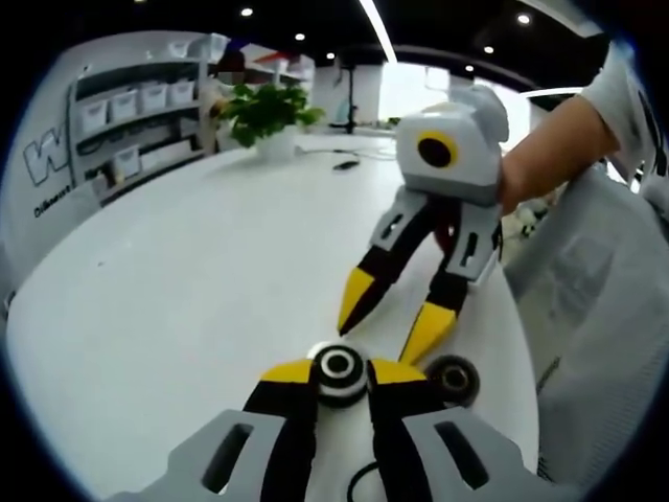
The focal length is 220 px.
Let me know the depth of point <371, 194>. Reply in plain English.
In camera coordinates, point <371, 194> has a depth of 41.9 cm.
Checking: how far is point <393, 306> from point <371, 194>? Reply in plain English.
The straight-line distance between point <393, 306> and point <371, 194> is 28.5 cm.
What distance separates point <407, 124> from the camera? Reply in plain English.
The estimated depth of point <407, 124> from the camera is 11.9 cm.
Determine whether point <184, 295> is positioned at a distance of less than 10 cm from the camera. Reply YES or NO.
NO.
